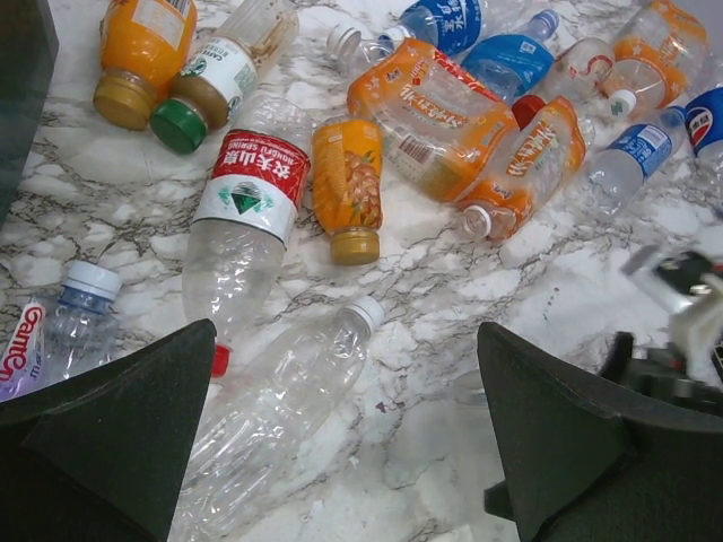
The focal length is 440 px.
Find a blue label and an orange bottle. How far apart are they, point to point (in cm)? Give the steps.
Blue label: pixel (644, 141), depth ~ 48.3 cm
Orange bottle: pixel (147, 34), depth ~ 33.1 cm
Offset across the image ~ 47.4 cm
Depth offset = 48.3 - 33.1 = 15.2 cm
Straight-line distance = sqrt(offset across the image**2 + depth offset**2) = sqrt(47.4**2 + 15.2**2) = 49.8 cm
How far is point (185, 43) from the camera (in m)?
0.360
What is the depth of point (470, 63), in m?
0.484
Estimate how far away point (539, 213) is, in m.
0.476
